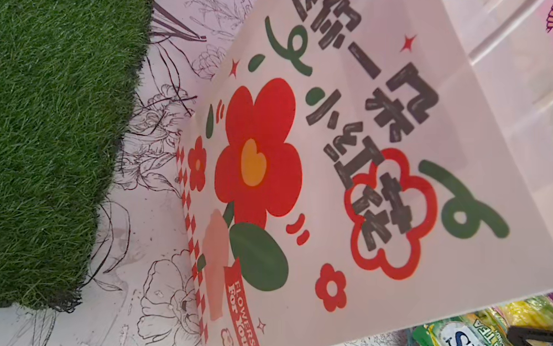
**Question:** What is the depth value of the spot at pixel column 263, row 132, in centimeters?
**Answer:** 24.1 cm, roughly.

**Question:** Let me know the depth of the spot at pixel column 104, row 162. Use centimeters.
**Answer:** Roughly 32.5 cm from the viewpoint.

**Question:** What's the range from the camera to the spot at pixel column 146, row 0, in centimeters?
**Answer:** 44.2 cm.

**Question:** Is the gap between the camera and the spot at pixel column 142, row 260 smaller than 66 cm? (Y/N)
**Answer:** Y

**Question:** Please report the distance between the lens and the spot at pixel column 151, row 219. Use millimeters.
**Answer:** It's 332 mm away.

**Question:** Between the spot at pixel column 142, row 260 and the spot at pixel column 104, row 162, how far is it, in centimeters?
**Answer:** 8.8 cm

